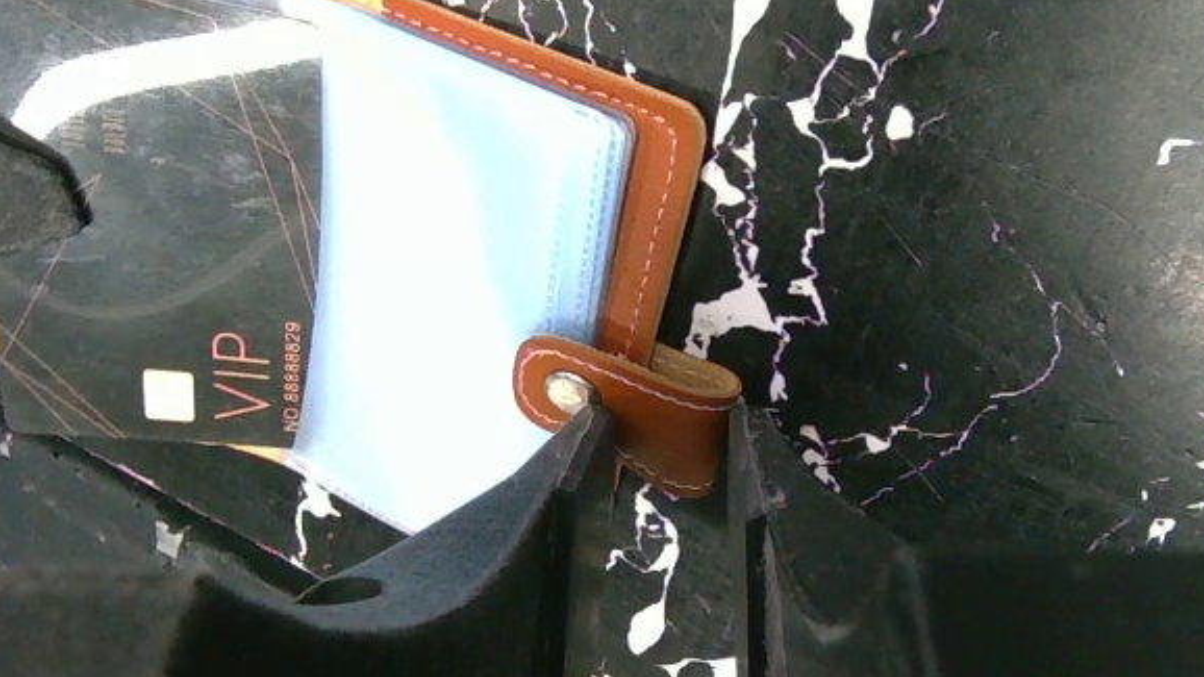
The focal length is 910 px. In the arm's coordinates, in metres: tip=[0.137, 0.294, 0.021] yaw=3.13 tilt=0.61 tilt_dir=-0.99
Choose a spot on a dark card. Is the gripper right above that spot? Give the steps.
Dark card: pixel (163, 82)
Where the gripper would land: (666, 426)
Offset right in the image ≈ -0.090 m
Offset up in the image ≈ 0.053 m
Image right, in the arm's axes = (cos(yaw), sin(yaw)) = (cos(3.13), sin(3.13)) = (-1.000, 0.012)
Image up, in the arm's axes = (-sin(yaw), cos(yaw)) = (-0.012, -1.000)
Move = offset right * image right + offset up * image up = -0.090 * (-1.000, 0.012) + 0.053 * (-0.012, -1.000) = (0.089, -0.054) m
Goal = tip + move = (0.137, 0.294) + (0.089, -0.054) = (0.226, 0.240) m
Distance to move = sqrt(0.089^2 + (-0.054)^2) = 0.104 m
Lined up (within 0.02 m)? 0.104 >= 0.02, so no
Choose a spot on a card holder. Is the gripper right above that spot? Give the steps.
Card holder: pixel (544, 205)
Where the gripper would land: (666, 426)
Offset right in the image ≈ -0.019 m
Offset up in the image ≈ 0.037 m
Image right, in the arm's axes = (cos(yaw), sin(yaw)) = (cos(3.13), sin(3.13)) = (-1.000, 0.012)
Image up, in the arm's axes = (-sin(yaw), cos(yaw)) = (-0.012, -1.000)
Move = offset right * image right + offset up * image up = -0.019 * (-1.000, 0.012) + 0.037 * (-0.012, -1.000) = (0.019, -0.037) m
Goal = tip + move = (0.137, 0.294) + (0.019, -0.037) = (0.156, 0.257) m
Distance to move = sqrt(0.019^2 + (-0.037)^2) = 0.042 m
Lined up (within 0.02 m)? 0.042 >= 0.02, so no
